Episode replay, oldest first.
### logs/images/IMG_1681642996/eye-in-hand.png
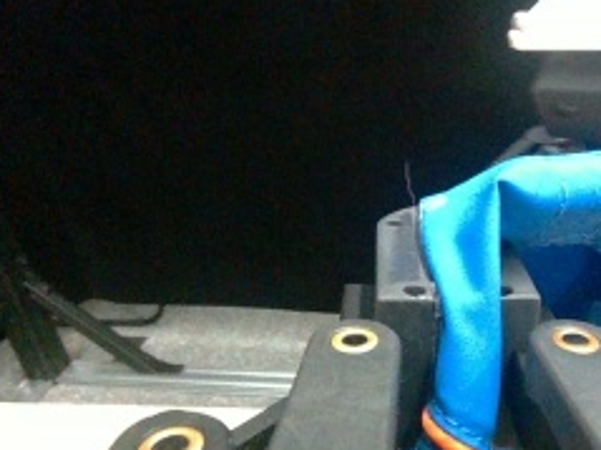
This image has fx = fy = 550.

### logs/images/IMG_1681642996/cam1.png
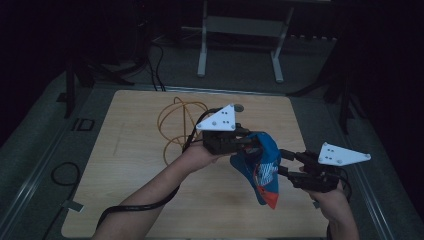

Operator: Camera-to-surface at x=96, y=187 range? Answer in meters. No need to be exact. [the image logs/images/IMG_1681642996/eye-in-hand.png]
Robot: 1.5m
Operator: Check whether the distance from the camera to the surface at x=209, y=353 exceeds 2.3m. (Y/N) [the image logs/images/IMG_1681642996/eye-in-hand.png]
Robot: N
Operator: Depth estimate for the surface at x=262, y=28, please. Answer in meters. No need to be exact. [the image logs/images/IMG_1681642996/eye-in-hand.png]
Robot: 1.2m
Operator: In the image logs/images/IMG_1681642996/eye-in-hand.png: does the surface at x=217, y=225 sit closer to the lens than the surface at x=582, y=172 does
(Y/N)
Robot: N
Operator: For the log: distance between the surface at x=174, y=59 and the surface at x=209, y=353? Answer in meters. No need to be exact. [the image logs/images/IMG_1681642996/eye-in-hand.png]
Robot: 0.8m
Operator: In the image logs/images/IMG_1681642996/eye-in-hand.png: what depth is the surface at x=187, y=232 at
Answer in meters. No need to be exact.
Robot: 1.6m
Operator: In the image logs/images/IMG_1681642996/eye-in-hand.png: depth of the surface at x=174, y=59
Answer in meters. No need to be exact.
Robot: 1.3m
